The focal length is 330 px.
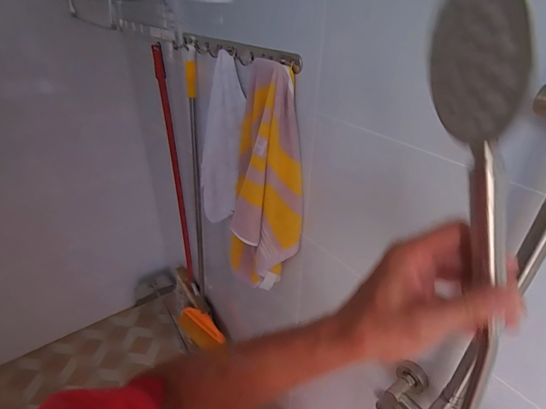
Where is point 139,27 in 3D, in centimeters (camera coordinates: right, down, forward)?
(-44.4, -59.1, 111.1)

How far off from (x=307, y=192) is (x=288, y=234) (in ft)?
0.398

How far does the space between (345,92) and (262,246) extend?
0.384m

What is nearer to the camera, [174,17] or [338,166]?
[338,166]

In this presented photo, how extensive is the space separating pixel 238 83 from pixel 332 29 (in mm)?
297

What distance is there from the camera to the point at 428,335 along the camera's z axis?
0.728 feet

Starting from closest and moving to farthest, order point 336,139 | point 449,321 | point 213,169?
point 449,321 < point 336,139 < point 213,169

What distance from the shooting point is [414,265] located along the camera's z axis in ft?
0.800

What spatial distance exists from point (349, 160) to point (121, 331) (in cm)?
177.4

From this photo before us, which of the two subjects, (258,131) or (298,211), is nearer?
(258,131)

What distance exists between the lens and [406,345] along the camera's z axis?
0.745 feet

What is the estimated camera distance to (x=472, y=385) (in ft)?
0.899

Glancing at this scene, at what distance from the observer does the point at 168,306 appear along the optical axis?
6.316ft

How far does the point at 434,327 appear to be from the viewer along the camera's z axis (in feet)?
0.726

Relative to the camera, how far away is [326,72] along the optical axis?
577 mm

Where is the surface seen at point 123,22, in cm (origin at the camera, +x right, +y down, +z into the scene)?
(-56.7, -69.7, 127.5)

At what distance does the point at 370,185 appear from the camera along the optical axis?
2.013 feet

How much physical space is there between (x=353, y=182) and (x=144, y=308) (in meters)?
1.680

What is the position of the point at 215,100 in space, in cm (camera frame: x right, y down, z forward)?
(-13.3, -24.4, 76.9)

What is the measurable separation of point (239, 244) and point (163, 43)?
26.60 inches

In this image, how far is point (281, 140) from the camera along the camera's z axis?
0.670m

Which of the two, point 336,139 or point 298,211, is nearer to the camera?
point 336,139

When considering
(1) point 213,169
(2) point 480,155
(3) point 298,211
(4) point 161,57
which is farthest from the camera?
(4) point 161,57
